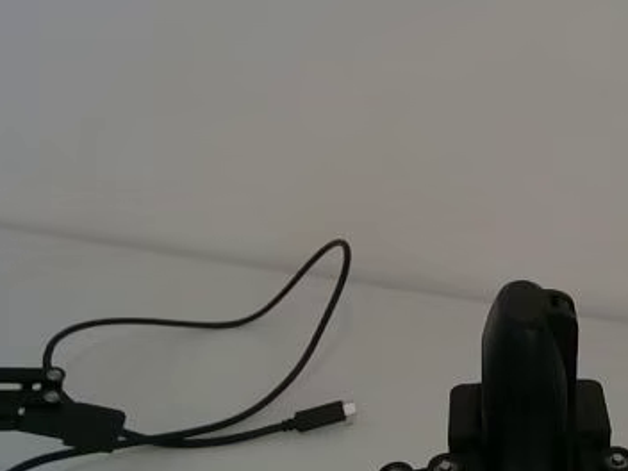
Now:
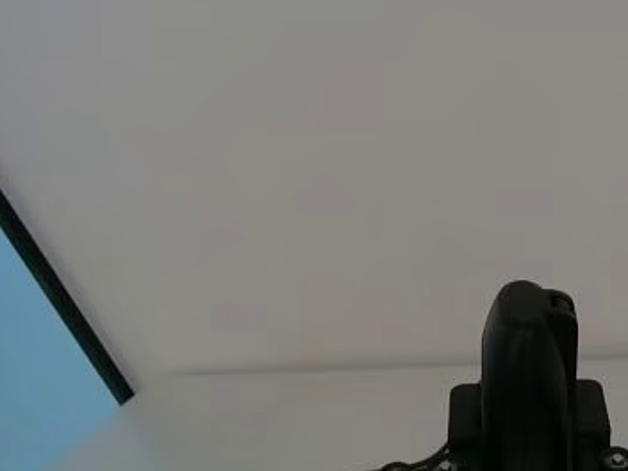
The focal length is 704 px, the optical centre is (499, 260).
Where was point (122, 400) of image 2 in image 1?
out of view
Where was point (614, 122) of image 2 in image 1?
[495, 42]
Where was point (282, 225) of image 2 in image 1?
[111, 54]
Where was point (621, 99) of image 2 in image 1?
[508, 20]
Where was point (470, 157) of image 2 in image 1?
[341, 37]
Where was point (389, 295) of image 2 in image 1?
[213, 165]
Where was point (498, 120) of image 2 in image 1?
[381, 5]
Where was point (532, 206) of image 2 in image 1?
[391, 107]
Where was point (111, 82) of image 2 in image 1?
out of view
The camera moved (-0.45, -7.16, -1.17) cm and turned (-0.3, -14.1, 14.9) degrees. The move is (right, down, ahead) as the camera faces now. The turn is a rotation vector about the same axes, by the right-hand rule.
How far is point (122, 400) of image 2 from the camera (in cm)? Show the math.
Same point in image 1: out of view, so can't triangulate
Depth by eye ≈ 84.0 cm
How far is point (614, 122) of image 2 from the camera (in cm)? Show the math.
Same point in image 1: (495, 42)
Lens distortion: small
With the camera's turn undone = (495, 42) rotated by (0.3, 14.1, -14.9) degrees = (611, 20)
Shift in y = 20 - 122 = -102 px
Pixels from centre = 20 - 260 = -240 px
Depth = (focal length * move down - pixels from centre * move ahead) / shift = (704 * (-7.16) - (-240) * (-1.17)) / (-102) = (-5040.64 - 280.8) / (-102) = -5321.44 / (-102) = 52.2 cm
